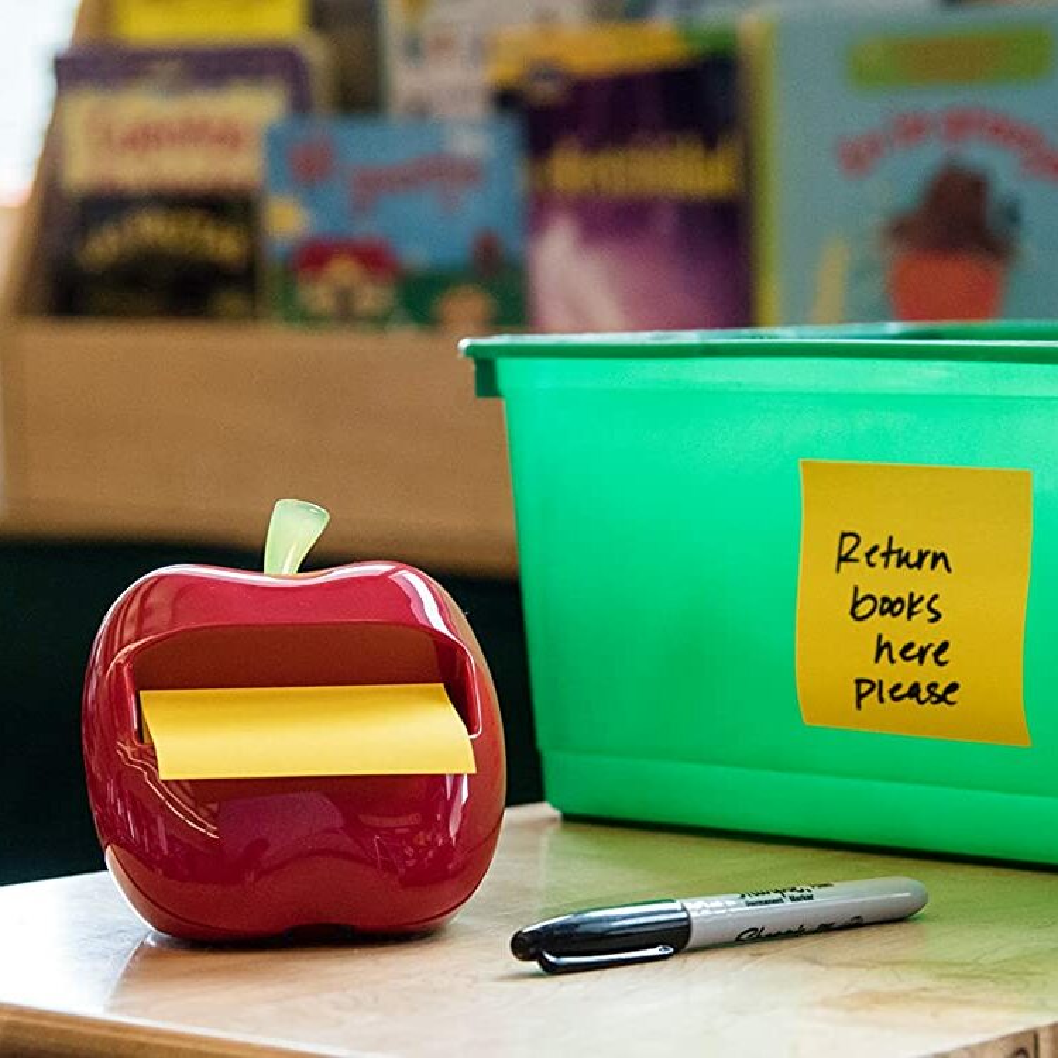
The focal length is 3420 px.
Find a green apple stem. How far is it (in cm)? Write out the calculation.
Pixel: (292, 533)
Edges: (272, 572), (308, 502)
Apparent span = sqrt((308 - 272)^2 + (572 - 502)^2) = 79 px
True span ≈ 1.9 cm
Distance = focal length * true span / apparent span = 3420 * 1.9 / 79 = 82.3 cm
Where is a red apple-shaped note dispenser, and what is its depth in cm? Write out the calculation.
Pixel: (291, 746)
Edges: (83, 700), (502, 797)
Apparent span = sqrt((502 - 83)^2 + (797 - 700)^2) = 430 px
True span ≈ 10.3 cm
Distance = focal length * true span / apparent span = 3420 * 10.3 / 430 = 81.9 cm
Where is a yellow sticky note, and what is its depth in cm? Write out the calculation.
Pixel: (306, 731)
Edges: (146, 728), (467, 737)
Apparent span = sqrt((467 - 146)^2 + (737 - 728)^2) = 321 px
True span ≈ 7.7 cm
Distance = focal length * true span / apparent span = 3420 * 7.7 / 321 = 82.0 cm
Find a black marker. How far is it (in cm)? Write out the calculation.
Pixel: (711, 923)
Edges: (511, 948), (926, 892)
Apparent span = sqrt((926 - 511)^2 + (948 - 892)^2) = 419 px
True span ≈ 9.9 cm
Distance = focal length * true span / apparent span = 3420 * 9.9 / 419 = 80.8 cm
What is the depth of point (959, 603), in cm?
89.7
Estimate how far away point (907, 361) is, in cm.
89.5
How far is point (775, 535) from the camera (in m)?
0.926
